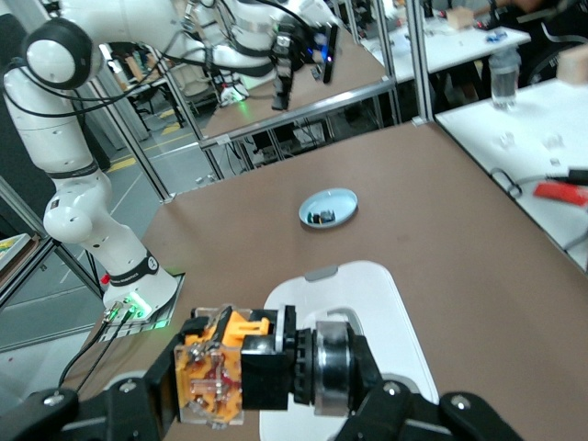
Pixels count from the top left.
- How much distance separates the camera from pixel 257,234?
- 1.12 m from the camera.
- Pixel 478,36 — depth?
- I'd say 2.12 m.
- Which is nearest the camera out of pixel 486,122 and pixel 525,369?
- It's pixel 525,369.
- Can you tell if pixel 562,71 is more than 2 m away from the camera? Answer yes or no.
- no
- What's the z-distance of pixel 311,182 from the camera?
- The depth is 1.29 m.
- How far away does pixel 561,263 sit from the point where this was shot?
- It's roughly 0.70 m from the lens.
